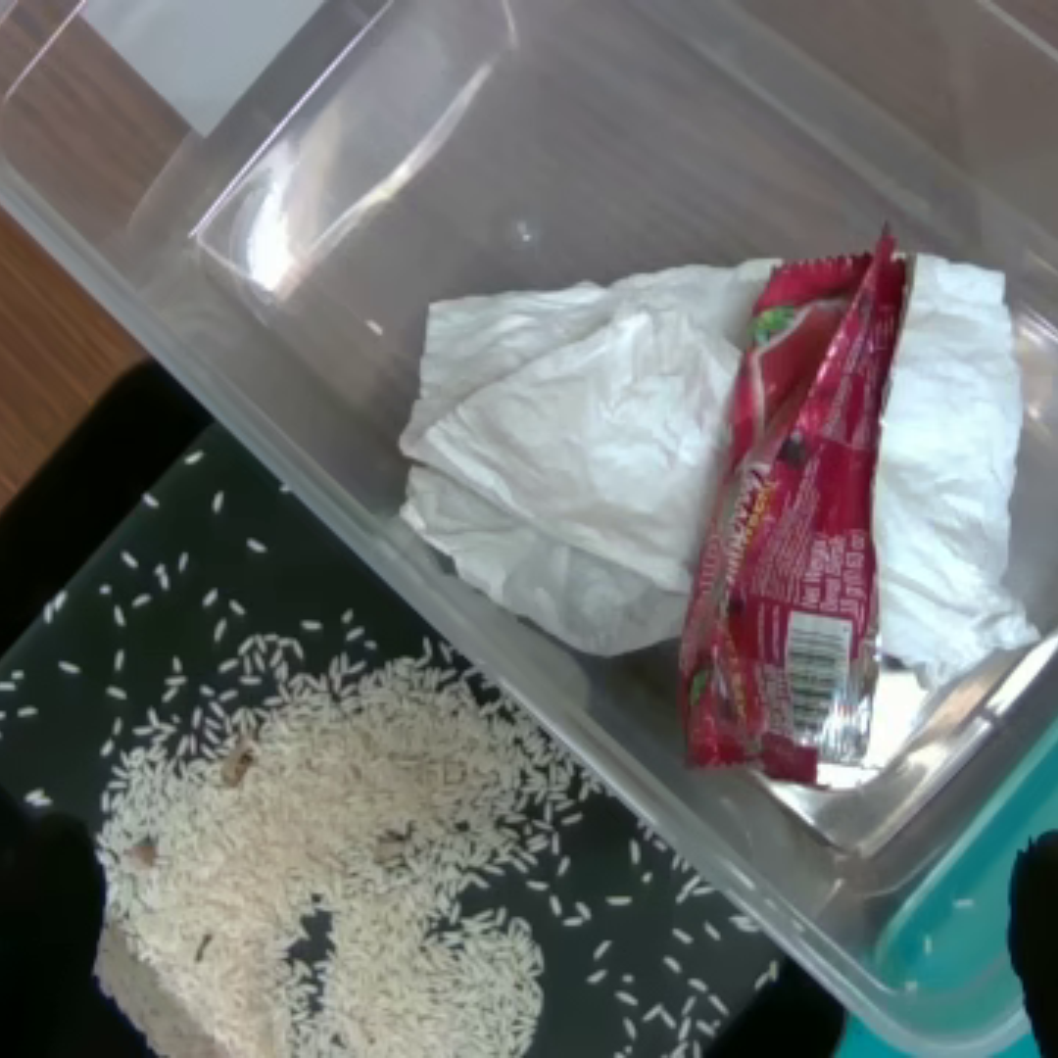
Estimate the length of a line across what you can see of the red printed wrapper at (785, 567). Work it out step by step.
True size: about 12.9 cm
Opposite edges: (768, 773), (811, 264)
Size in pixels = sqrt((811 - 768)^2 + (773 - 264)^2) = 511 px
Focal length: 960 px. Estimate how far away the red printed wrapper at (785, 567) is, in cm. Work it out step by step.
Distance = focal length * true size / size in pixels = 960 * 12.9 / 511 = 24.2 cm
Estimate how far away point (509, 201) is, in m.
0.308
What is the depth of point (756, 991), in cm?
28.1
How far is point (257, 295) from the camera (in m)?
0.309
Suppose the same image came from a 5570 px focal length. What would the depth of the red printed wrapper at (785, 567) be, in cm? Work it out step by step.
Distance = focal length * true size / size in pixels = 5570 * 12.9 / 511 = 140.6 cm
